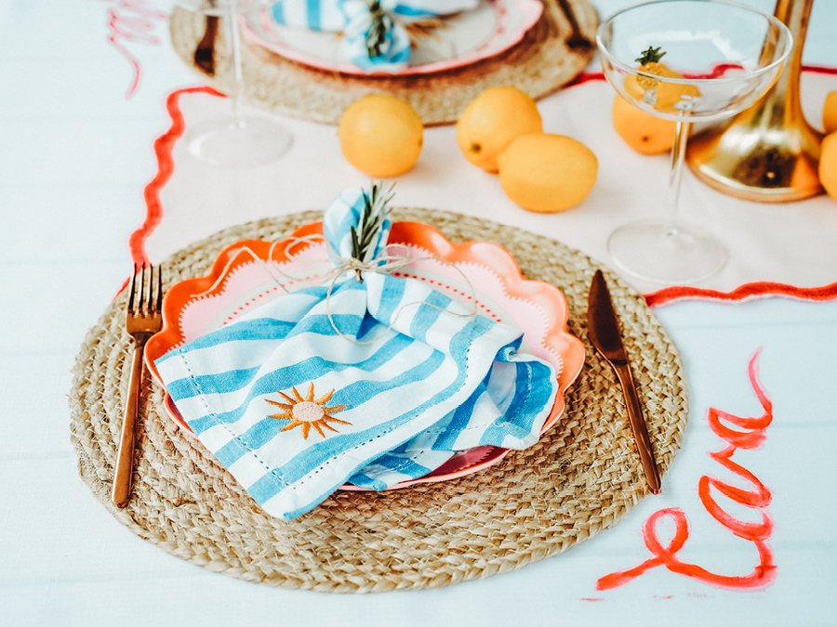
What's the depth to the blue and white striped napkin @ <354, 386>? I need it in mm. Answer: The blue and white striped napkin @ <354, 386> sits about 694 mm away.
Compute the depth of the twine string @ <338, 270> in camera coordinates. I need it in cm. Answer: Estimated at 75.8 cm.
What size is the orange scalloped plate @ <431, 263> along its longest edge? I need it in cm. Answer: I'd put the orange scalloped plate @ <431, 263> at 26.0 cm.
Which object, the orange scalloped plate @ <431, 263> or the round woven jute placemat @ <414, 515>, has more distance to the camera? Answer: The farther one is the orange scalloped plate.
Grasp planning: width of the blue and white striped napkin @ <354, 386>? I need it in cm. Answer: Close to 22.2 cm.
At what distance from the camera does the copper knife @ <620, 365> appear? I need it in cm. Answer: That's 74.2 cm.
